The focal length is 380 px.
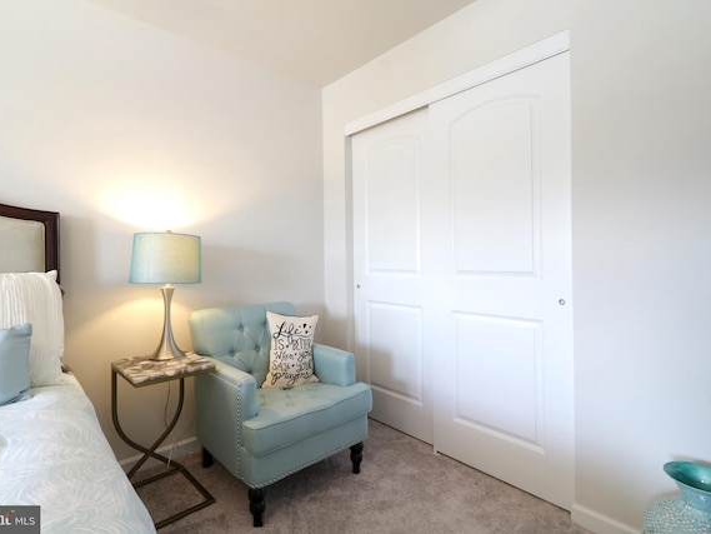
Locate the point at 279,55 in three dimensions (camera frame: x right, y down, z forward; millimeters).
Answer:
(-510, -1413, 2515)

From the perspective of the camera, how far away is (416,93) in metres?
2.33

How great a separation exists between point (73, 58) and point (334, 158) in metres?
1.65

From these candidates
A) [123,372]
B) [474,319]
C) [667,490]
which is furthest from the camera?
[474,319]

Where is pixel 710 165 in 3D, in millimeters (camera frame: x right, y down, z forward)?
(1261, -360, 1343)

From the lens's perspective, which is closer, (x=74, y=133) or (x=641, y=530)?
(x=641, y=530)

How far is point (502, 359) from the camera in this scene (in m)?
2.00

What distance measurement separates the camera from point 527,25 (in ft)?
5.95

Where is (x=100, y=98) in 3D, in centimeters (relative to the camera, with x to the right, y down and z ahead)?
(-137, -90, 201)

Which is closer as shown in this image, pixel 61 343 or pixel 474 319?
pixel 61 343

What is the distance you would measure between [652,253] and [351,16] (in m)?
1.91

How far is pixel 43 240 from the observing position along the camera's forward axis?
178 cm

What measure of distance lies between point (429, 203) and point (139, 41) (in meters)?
1.91

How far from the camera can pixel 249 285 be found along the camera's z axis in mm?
2610

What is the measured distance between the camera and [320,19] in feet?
7.00

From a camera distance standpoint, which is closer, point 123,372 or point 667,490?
point 667,490

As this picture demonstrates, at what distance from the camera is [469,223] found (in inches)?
83.2

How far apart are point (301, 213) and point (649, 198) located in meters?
2.13

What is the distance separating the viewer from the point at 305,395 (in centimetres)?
198

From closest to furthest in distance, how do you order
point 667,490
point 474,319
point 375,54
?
point 667,490 → point 474,319 → point 375,54

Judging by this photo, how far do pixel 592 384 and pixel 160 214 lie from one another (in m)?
2.40

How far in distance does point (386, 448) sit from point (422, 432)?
0.86 ft

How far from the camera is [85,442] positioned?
99 centimetres
